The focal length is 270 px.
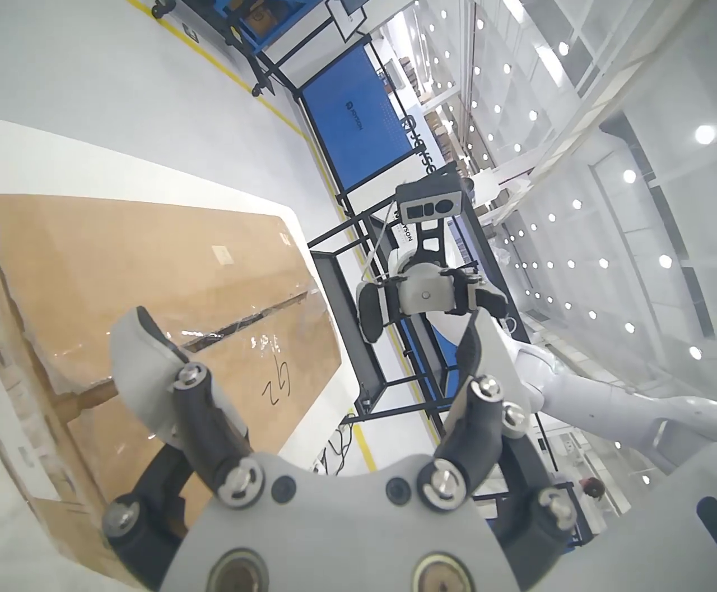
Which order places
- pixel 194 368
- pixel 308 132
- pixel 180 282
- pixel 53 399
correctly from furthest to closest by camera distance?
pixel 308 132 > pixel 180 282 > pixel 53 399 > pixel 194 368

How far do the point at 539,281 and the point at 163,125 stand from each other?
607.3 centimetres

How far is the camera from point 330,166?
3274 mm

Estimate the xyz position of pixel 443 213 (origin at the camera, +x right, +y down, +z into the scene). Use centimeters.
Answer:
(10.6, -9.1, 27.8)

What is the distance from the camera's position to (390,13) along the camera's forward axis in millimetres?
2603

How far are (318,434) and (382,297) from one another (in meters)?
0.41

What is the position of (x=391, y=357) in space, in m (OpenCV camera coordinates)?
(0.531, 0.617, 2.928)

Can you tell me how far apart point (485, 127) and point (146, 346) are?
6.21 meters

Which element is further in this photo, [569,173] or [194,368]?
[569,173]

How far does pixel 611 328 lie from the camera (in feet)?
12.92

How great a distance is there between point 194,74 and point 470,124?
16.013 ft

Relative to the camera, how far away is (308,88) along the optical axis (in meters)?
3.24

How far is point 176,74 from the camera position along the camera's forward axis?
1.51 m

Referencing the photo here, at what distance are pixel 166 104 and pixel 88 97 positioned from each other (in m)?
0.45

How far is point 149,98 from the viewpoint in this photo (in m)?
1.28

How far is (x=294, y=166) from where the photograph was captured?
2538 millimetres

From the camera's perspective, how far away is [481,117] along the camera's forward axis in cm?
468.0

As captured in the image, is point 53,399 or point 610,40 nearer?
point 53,399

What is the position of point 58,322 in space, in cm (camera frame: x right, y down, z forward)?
(-14.7, 1.1, 12.9)

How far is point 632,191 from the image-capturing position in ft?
10.91

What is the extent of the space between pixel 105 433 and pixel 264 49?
3763 mm

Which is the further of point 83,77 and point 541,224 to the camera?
point 541,224

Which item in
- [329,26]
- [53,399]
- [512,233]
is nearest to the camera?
[53,399]
